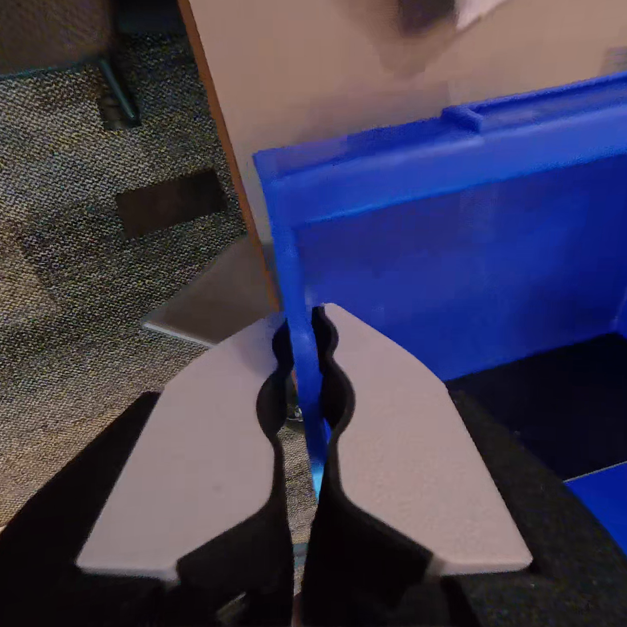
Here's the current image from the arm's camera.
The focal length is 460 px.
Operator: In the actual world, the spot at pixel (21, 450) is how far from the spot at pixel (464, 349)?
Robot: Around 100.0cm.
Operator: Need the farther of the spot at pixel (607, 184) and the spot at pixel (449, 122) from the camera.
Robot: The spot at pixel (607, 184).
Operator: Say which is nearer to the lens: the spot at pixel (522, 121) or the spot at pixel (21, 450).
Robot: The spot at pixel (522, 121).
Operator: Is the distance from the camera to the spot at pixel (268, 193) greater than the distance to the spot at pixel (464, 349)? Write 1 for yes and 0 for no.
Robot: 0
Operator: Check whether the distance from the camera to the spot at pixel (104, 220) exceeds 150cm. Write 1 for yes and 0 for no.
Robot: 0
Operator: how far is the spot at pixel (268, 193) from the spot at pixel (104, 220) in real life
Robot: Around 82.5cm.
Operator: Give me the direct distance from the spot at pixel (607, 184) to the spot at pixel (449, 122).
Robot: Around 12.2cm.
